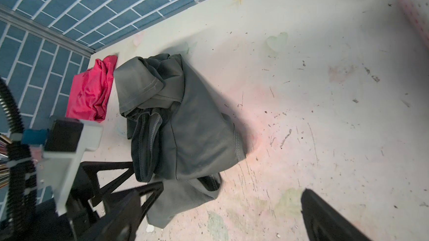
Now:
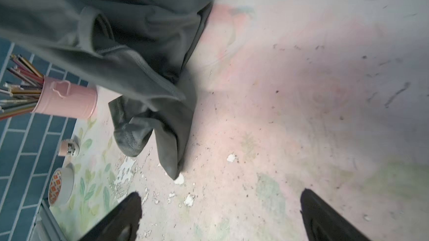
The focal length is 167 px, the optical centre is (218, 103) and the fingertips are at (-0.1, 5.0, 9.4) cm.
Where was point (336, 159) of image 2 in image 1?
[256, 192]
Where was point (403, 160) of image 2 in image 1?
[294, 187]
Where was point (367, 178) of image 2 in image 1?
[275, 204]
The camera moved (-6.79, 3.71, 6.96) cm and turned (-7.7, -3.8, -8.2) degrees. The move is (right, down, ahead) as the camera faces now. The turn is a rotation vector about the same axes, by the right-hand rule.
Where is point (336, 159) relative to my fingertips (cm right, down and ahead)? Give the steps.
Same point in image 1: (256, 192)
Lens distortion: small
Corrected for the turn = (256, 192) rotated by (7.7, 3.8, 8.2) degrees = (254, 171)
Shift in x = 254 - 336 = -82 px
Pixels from centre = 254 - 218 = 36 px
Depth = (focal length × move right - pixels from centre × move ahead) / shift = (167 × (-6.79) - 36 × 6.96) / (-82) = (-1133.93 - 250.56) / (-82) = -1384.49 / (-82) = 16.9 cm
Right of the camera ≈ 12.0 cm
Down from the camera ≈ 5.3 cm
Offset = (right, down, depth) - fingertips = (12.0, 5.3, 16.9) - (-0.1, 5.0, 9.4) = (12.1, 0.3, 7.5) cm
Between the fingers? no
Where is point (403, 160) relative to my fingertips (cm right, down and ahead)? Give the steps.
Same point in image 1: (294, 187)
Lens distortion: small
Corrected for the turn = (294, 187) rotated by (7.7, 3.8, 8.2) degrees = (292, 173)
Shift in x = 292 - 403 = -111 px
Pixels from centre = 292 - 218 = 74 px
Depth = (focal length × move right - pixels from centre × move ahead) / shift = (167 × (-6.79) - 74 × 6.96) / (-111) = (-1133.93 - 515.04) / (-111) = -1648.97 / (-111) = 14.9 cm
Right of the camera ≈ 16.6 cm
Down from the camera ≈ 4.7 cm
Offset = (right, down, depth) - fingertips = (16.6, 4.7, 14.9) - (-0.1, 5.0, 9.4) = (16.7, -0.3, 5.5) cm
Between the fingers? no
